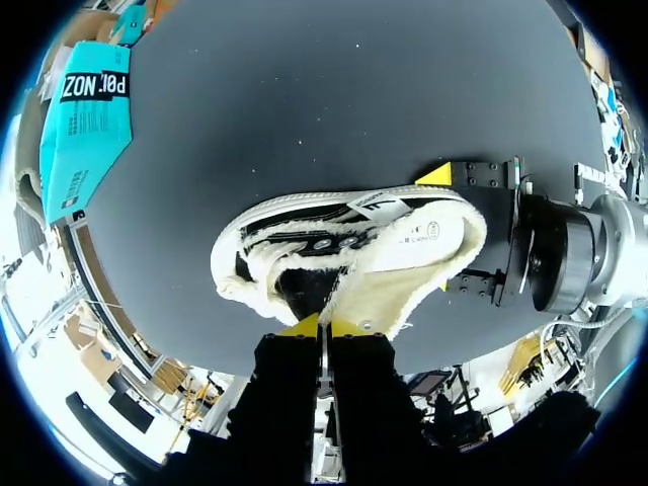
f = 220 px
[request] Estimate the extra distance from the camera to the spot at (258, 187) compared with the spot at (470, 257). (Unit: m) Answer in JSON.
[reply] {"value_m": 0.049}
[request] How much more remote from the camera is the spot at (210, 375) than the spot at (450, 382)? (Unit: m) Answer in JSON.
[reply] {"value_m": 0.426}
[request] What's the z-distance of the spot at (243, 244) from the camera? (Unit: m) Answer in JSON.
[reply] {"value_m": 0.177}
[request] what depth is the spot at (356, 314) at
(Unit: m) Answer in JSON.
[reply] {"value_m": 0.148}
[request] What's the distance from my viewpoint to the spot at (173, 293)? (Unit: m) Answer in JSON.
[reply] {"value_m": 0.286}
